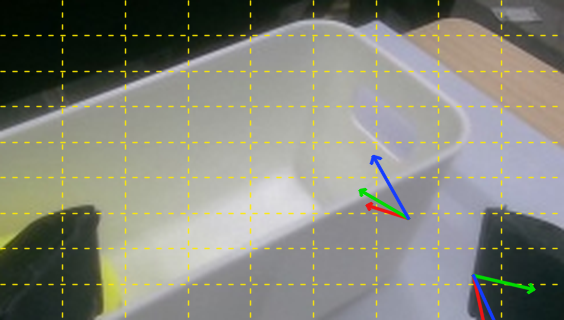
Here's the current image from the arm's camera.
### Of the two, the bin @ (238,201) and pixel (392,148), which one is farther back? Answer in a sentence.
When the bin @ (238,201) and pixel (392,148) are compared by camera distance, the farther is pixel (392,148).

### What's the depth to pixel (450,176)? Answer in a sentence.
Pixel (450,176) lies at roughly 0.303m from the camera.

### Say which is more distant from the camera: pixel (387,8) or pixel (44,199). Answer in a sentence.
Between pixel (387,8) and pixel (44,199), the more distant from the lens is pixel (387,8).

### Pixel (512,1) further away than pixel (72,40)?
yep

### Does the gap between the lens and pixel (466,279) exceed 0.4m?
nope

